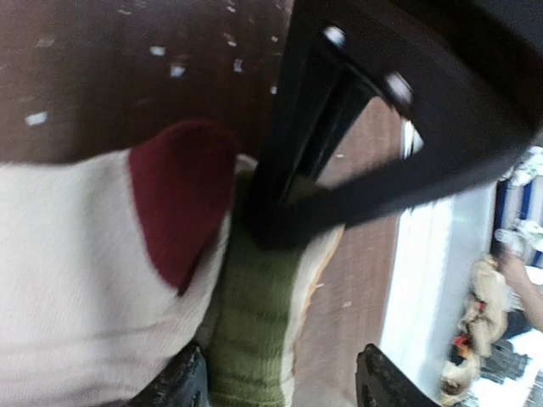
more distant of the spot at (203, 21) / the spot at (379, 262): The spot at (379, 262).
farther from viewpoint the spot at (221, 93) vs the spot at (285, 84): The spot at (221, 93).
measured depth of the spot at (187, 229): 0.083 metres.
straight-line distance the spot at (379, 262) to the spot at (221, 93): 0.144 metres.
